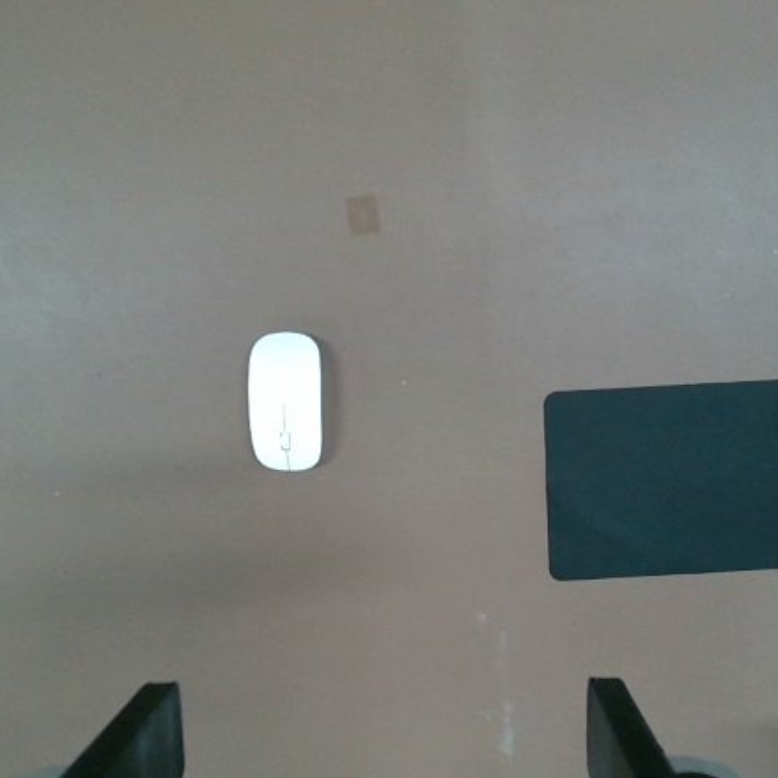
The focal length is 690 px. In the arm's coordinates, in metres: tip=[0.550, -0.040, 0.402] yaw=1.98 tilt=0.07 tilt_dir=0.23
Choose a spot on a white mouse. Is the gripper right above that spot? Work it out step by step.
White mouse: pixel (286, 371)
Spot straight below the gripper: (425, 429)
Error right in the picture ≈ -0.110 m
Error up in the picture ≈ 0.051 m
Picture right, in the arm's axes = (cos(yaw), sin(yaw)) = (cos(1.98), sin(1.98)) = (-0.398, 0.917)
Picture up, in the arm's axes = (-sin(yaw), cos(yaw)) = (-0.917, -0.398)
Move = error right × picture right + error up × picture up = -0.110 × (-0.398, 0.917) + 0.051 × (-0.917, -0.398) = (-0.003, -0.121) m
Goal = tip + move = (0.550, -0.040) + (-0.003, -0.121) = (0.547, -0.161) m
Distance to move = √((-0.003)² + (-0.121)²) = 0.121 m
Lined up (within 0.02 m)? 0.121 ≥ 0.02, so no
